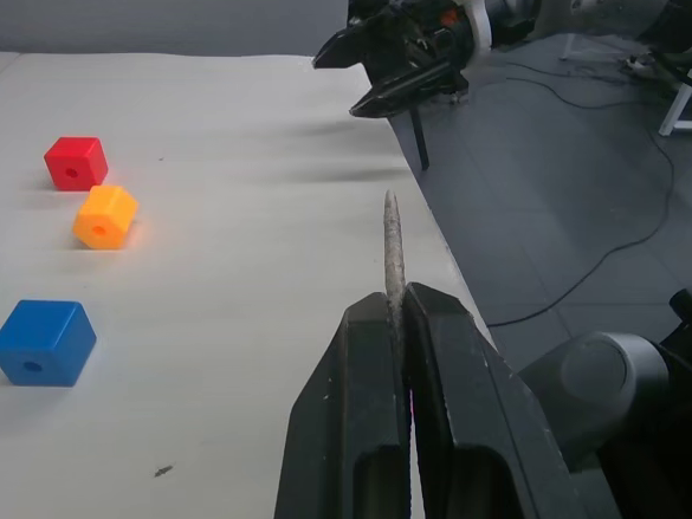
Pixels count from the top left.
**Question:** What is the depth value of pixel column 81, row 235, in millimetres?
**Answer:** 283 millimetres

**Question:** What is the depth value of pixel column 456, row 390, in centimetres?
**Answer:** 6.3 centimetres

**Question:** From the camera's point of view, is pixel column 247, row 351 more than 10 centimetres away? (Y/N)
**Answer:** Y

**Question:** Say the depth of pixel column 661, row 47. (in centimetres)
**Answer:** 34.8 centimetres

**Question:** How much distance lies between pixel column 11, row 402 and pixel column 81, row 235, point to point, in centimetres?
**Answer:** 10.7 centimetres

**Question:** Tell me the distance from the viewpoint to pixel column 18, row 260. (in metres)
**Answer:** 0.281 metres

